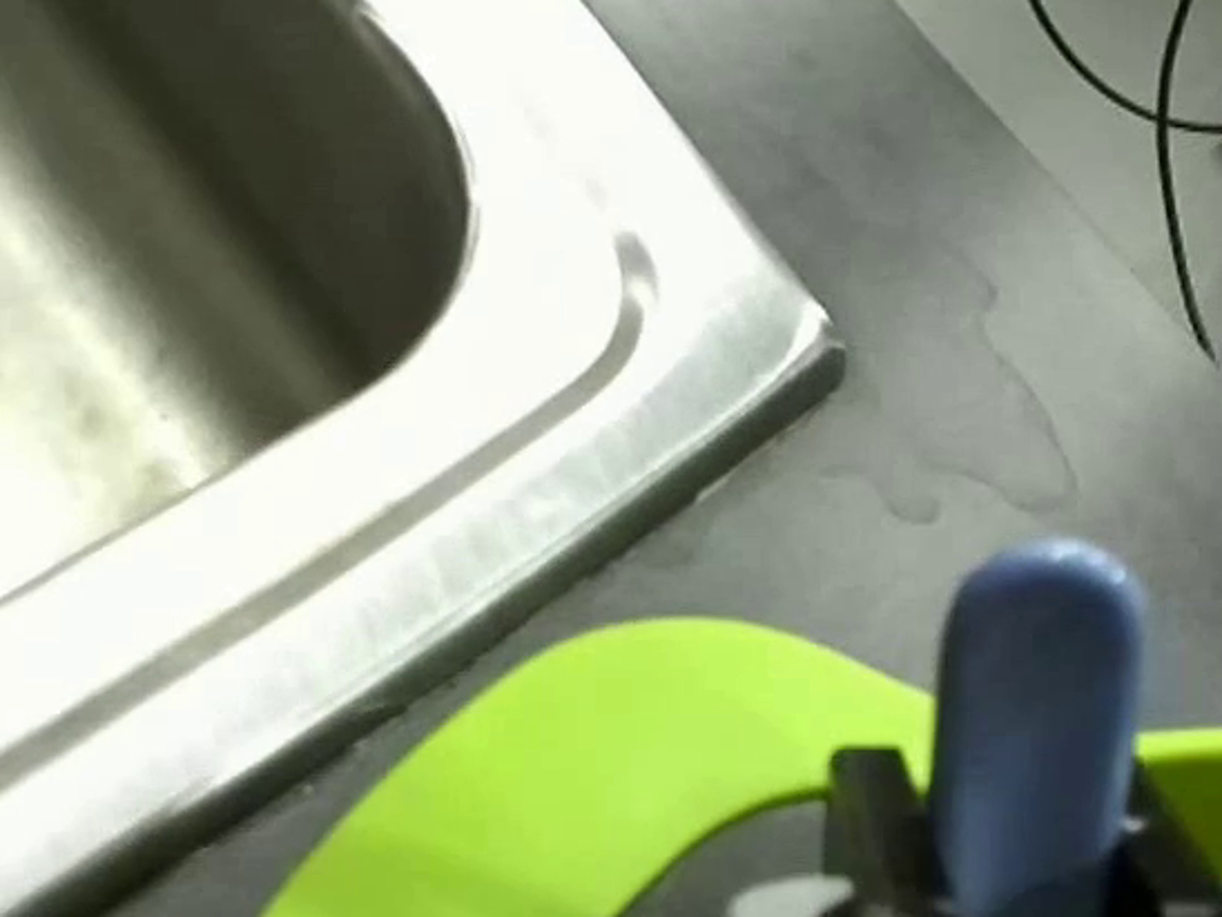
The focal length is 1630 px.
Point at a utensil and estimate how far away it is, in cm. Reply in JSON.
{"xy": [1038, 784], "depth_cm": 14.8}
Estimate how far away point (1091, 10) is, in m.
1.58
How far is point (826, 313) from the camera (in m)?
0.29
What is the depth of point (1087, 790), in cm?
14.8
